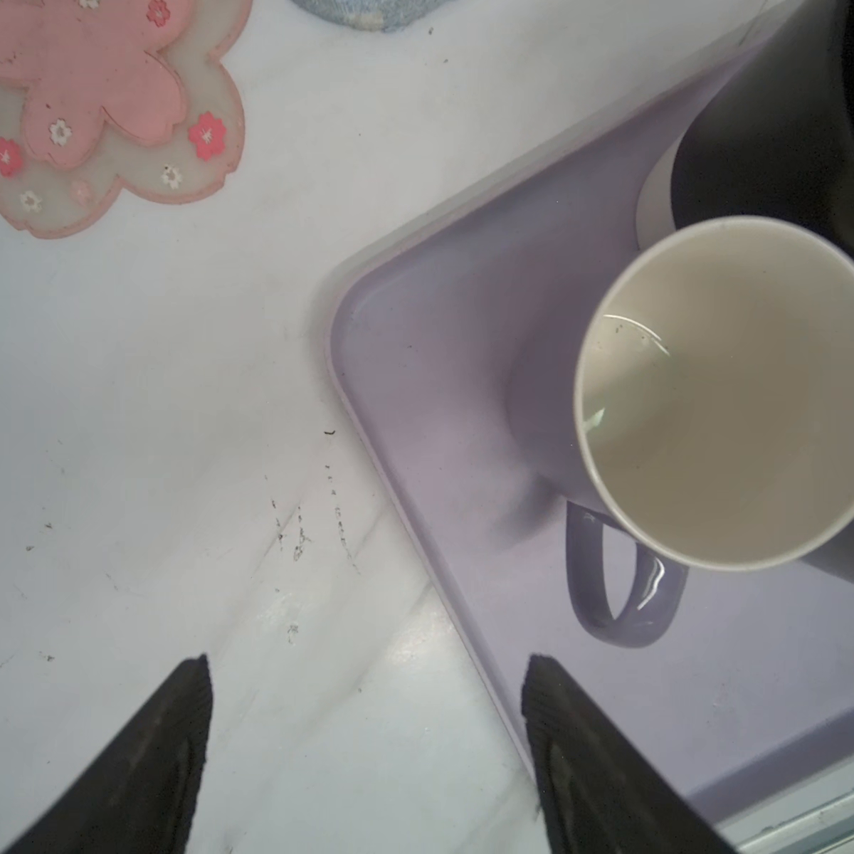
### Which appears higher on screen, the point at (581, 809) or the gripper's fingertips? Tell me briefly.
In the picture, the gripper's fingertips appear higher than the point at (581, 809).

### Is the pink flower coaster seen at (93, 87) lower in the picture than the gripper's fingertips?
No.

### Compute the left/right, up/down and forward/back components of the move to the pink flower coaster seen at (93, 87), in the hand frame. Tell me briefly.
123 mm left, 114 mm up and 190 mm forward from the fingertips.

